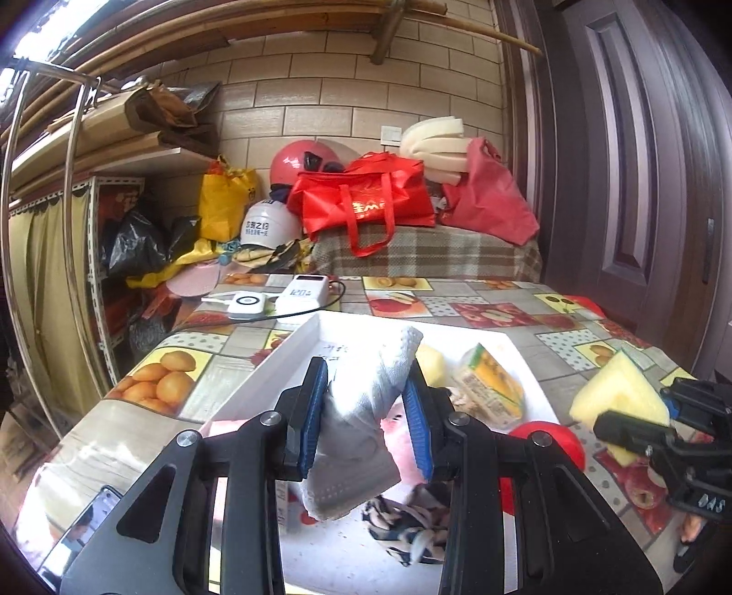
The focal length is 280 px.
> Tell me whether the point at (317, 360) is closer to the camera than the point at (209, 193).
[A] No [B] Yes
B
> what is distance of the point at (355, 480) to the camera
[A] 0.041 metres [B] 0.197 metres [C] 0.019 metres [D] 0.090 metres
D
> Estimate how far the point at (317, 360) lies from the point at (209, 193) in the physical scene.
[A] 4.001 metres [B] 1.841 metres [C] 8.696 metres [D] 0.847 metres
D
